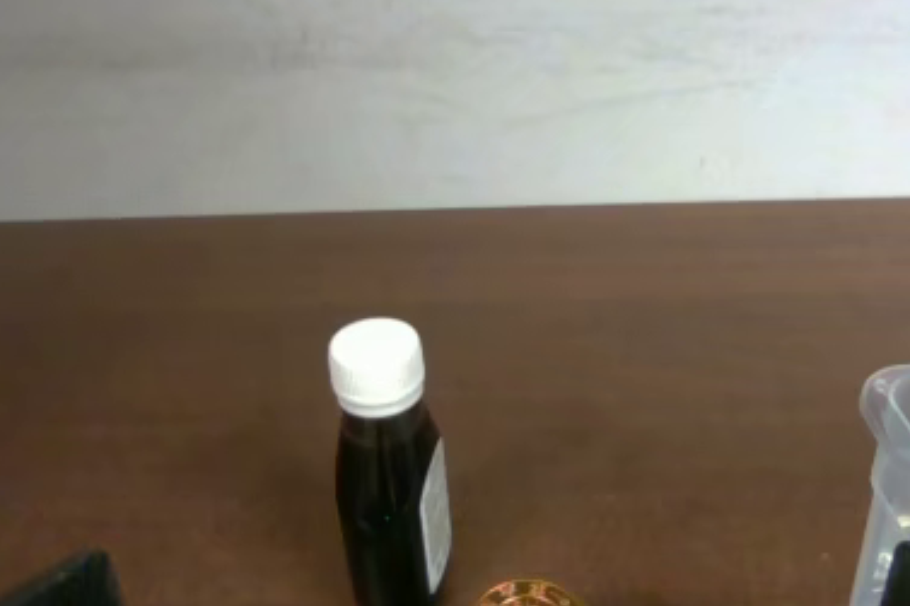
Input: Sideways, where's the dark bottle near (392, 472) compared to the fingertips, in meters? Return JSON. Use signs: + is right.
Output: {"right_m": -0.038}
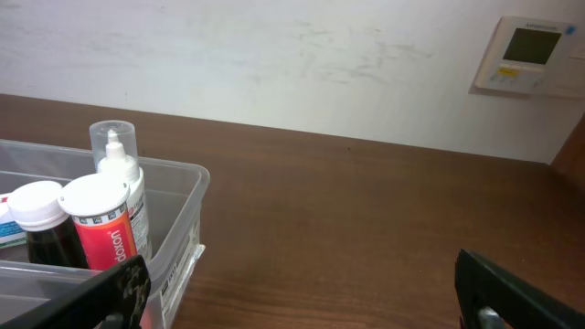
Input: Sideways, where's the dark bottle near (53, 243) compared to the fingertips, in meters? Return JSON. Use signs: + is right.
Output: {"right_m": -0.154}
